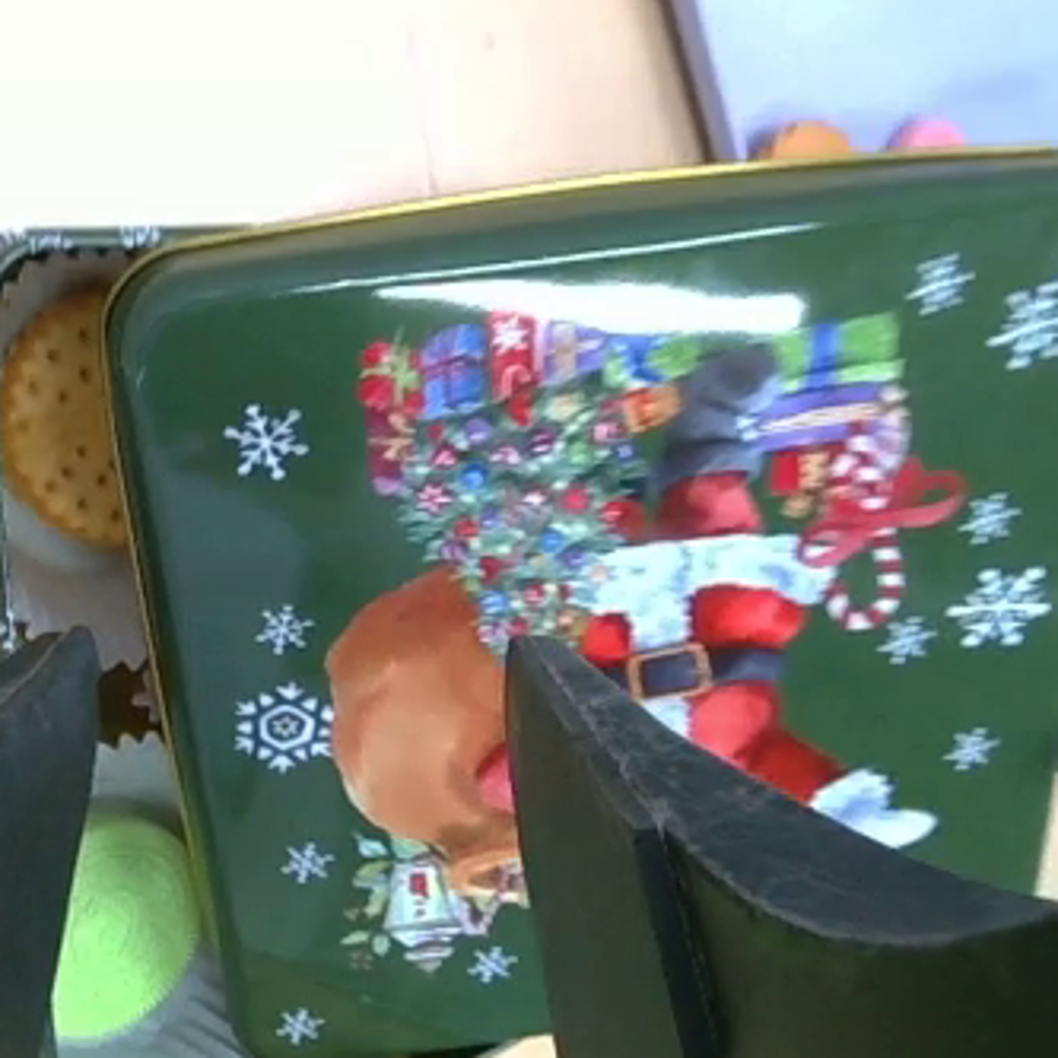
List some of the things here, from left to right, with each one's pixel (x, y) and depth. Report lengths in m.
- green ball: [131, 935]; 0.242 m
- pink candy: [919, 131]; 0.398 m

